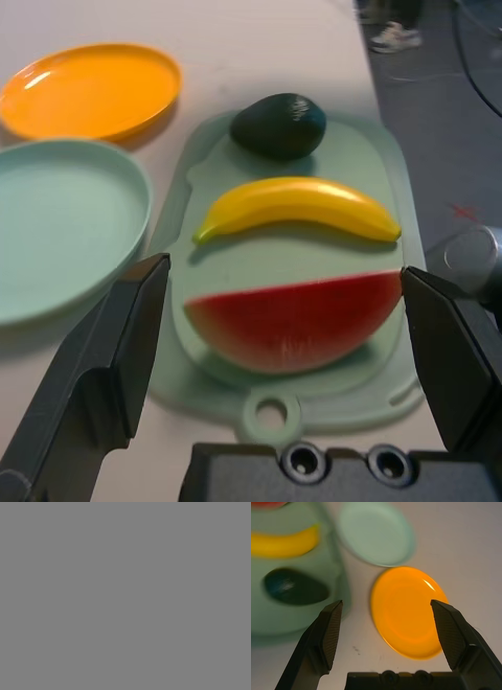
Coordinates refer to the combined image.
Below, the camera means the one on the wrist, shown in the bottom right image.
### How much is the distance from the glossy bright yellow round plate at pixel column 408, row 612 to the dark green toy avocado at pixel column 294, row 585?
21.7 cm

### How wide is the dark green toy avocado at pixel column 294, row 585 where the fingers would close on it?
5.8 cm

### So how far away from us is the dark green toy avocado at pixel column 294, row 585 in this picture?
25.2 cm

